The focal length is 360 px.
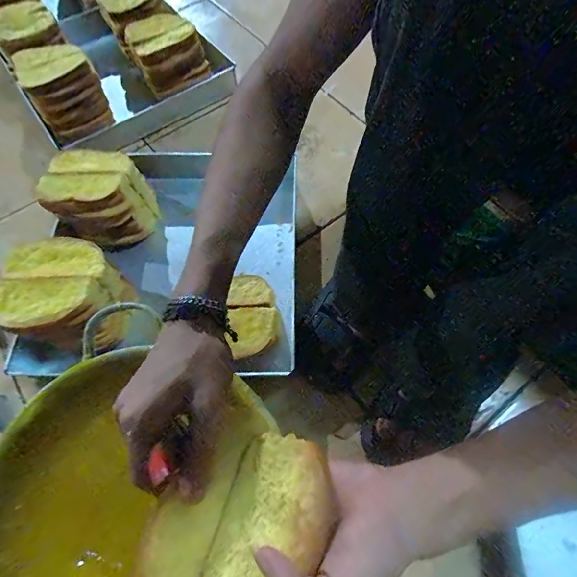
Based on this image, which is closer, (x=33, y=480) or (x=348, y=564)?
(x=348, y=564)

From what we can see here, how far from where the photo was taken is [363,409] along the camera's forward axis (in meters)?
0.496

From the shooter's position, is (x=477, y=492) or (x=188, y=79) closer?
(x=477, y=492)

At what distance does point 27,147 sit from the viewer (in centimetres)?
77.6

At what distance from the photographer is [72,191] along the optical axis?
1.850ft

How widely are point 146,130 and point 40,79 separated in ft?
0.608

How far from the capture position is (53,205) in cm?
55.5

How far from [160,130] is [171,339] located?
650 millimetres

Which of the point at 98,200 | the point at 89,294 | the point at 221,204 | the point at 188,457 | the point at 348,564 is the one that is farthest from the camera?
the point at 98,200

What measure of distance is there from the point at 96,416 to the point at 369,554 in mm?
306

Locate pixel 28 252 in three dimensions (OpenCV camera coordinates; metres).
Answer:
(-0.359, -0.049, 0.501)

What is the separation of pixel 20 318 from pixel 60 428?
16.4 cm

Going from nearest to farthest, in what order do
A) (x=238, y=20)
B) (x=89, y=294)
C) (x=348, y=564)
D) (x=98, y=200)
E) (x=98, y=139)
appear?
(x=348, y=564) < (x=89, y=294) < (x=98, y=200) < (x=98, y=139) < (x=238, y=20)

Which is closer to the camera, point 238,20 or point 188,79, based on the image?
point 188,79

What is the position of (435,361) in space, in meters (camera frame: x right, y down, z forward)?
(0.198, 0.098, 0.489)

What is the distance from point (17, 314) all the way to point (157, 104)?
507 mm

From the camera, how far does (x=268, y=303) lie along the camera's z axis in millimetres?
551

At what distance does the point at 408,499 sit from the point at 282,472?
87mm

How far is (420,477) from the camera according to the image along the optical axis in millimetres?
257

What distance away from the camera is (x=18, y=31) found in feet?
2.361

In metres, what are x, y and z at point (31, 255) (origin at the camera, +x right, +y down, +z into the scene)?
(-0.354, -0.046, 0.499)

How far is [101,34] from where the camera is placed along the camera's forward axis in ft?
2.941

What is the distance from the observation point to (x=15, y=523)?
338mm
